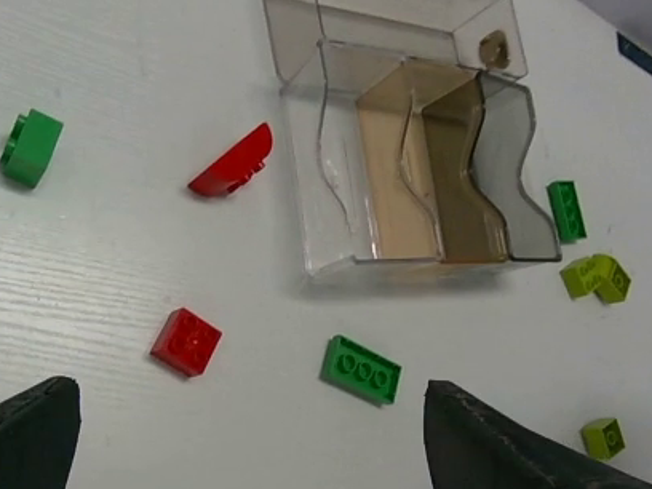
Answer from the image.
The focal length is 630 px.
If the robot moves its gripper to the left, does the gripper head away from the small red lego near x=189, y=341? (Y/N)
N
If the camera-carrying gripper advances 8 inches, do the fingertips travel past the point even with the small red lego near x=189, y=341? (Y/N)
Y
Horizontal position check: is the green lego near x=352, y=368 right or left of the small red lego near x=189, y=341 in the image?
Right
